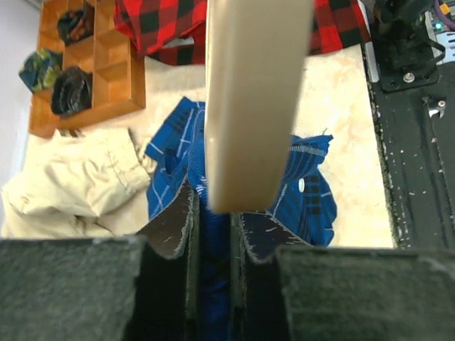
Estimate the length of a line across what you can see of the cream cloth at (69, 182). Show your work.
True span ≈ 24.3 cm
Edges: (5, 185), (149, 180)
Span in pixels = √((149 − 5)² + (185 − 180)²) = 144 px
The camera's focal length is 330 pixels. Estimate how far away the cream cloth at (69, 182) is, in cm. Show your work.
Distance = focal length × true span / span in pixels = 330 × 24.3 / 144 = 55.7 cm
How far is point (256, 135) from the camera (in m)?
0.082
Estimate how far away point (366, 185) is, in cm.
43.7
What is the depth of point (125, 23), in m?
0.557
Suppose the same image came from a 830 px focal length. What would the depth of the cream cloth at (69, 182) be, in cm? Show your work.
Distance = focal length × true span / span in pixels = 830 × 24.3 / 144 = 140.1 cm
